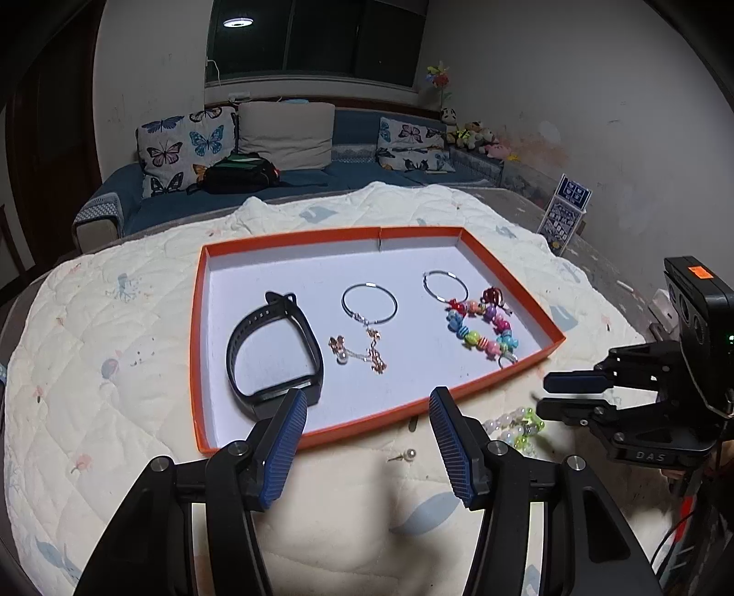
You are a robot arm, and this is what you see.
Find the depth of point x=334, y=185. Roughly is fine. Don't use digits.
One thousand three hundred forty-six millimetres.
So how far is point x=148, y=169 from point x=463, y=509? Roughly is fine. Don't use digits.
One thousand eight hundred eight millimetres.
Between point x=334, y=185 and point x=528, y=191, what's the distance? Roughly is fine. Don't use digits.
One thousand two hundred fifty-six millimetres.
How far into the scene is point x=528, y=191, counting from the camera? Roughly is fine. Don't use digits.
One thousand five hundred nine millimetres.
Checking: how far is point x=331, y=333 from point x=468, y=241? Roughly is fine. Don't use digits.
Two hundred fifteen millimetres.
How far away does point x=126, y=287 sit from the point where this was shot? Roughly is fine. Don't use digits.
Two hundred sixteen millimetres.
Which is nearer to us in this shot, point x=468, y=241 or point x=463, y=509?
Point x=463, y=509.
Point x=148, y=169 or point x=331, y=333, which one's closer?
Point x=331, y=333.
